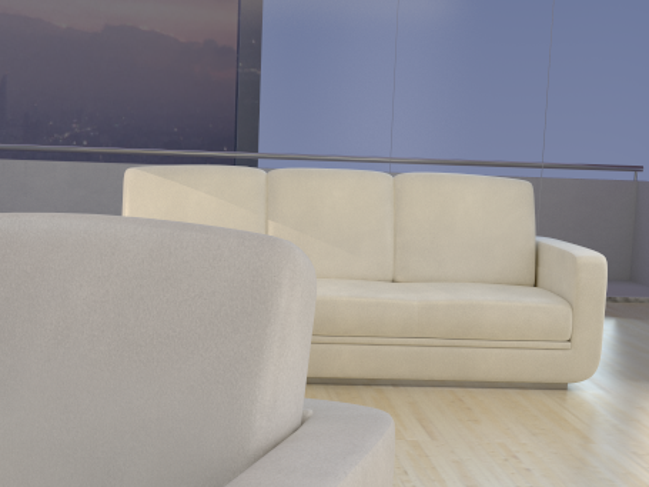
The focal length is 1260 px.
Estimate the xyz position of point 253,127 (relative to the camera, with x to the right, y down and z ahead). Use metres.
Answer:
(-0.46, -0.73, 8.17)

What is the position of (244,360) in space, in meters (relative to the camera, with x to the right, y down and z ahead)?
(-0.11, 0.16, 1.70)

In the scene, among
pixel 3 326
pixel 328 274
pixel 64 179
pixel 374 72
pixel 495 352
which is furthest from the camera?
pixel 64 179

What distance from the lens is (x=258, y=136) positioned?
819cm

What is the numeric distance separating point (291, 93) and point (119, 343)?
653 cm

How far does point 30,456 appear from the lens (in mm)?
1721

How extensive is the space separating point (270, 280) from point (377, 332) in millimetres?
3415

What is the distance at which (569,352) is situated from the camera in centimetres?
521

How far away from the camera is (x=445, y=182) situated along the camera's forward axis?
579 centimetres

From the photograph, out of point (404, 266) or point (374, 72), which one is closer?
point (404, 266)

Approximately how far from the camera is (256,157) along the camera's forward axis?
820 centimetres

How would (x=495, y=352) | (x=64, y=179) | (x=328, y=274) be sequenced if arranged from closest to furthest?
(x=495, y=352) < (x=328, y=274) < (x=64, y=179)

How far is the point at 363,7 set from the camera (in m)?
8.18

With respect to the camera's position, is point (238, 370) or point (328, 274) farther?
point (328, 274)

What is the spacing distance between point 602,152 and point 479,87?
36.0 inches

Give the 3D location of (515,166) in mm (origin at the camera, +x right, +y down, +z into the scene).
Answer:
(1239, -493, 8347)

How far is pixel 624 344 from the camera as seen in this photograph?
6.57m

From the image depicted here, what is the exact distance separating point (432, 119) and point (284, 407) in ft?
21.8

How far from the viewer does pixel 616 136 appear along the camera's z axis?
8.39 m

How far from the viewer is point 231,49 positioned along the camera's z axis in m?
15.1

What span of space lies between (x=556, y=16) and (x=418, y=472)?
5.10 metres

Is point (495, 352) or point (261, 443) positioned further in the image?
point (495, 352)

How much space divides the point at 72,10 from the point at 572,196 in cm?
697
